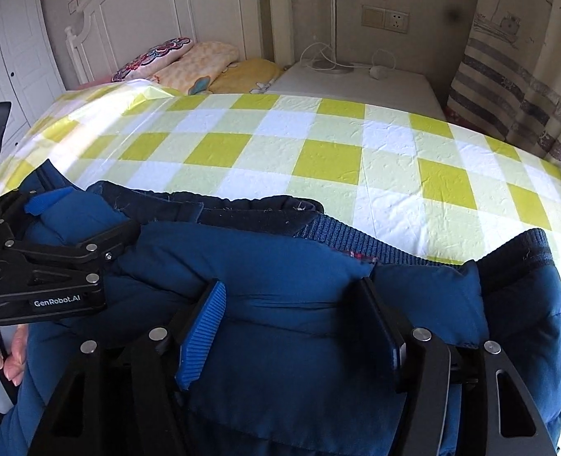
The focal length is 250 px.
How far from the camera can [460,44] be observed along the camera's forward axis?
22.87 inches

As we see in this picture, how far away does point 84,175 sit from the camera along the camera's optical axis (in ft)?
0.879

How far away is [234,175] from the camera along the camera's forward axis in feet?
0.759

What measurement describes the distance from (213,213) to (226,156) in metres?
0.108

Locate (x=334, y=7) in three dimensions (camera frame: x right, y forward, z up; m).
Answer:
(0.179, 0.636, 0.782)

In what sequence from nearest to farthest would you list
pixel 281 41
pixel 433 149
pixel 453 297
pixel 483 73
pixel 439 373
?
pixel 439 373 → pixel 453 297 → pixel 433 149 → pixel 483 73 → pixel 281 41

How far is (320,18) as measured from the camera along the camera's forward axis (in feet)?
2.336

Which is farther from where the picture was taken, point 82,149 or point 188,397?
point 82,149

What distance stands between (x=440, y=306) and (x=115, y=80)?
1111 mm

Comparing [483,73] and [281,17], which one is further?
[281,17]

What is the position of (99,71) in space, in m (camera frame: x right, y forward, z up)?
(-1.173, 1.087, 0.975)

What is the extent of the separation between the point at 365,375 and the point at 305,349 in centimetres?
2.9

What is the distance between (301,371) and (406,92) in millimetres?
822

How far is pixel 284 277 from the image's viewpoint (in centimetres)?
11.8

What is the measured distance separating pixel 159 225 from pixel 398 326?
0.471ft

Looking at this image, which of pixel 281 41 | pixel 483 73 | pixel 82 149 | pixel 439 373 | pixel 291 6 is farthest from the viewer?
pixel 281 41

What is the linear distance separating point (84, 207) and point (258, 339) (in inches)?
6.54

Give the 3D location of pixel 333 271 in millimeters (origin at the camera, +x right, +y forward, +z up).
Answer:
(25, 119, -21)

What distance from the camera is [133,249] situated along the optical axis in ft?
0.457

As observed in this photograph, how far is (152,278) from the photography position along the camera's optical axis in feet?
0.403

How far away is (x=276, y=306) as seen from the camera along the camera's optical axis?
11.5 cm

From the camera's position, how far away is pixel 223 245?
130 mm

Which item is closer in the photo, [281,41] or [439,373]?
[439,373]
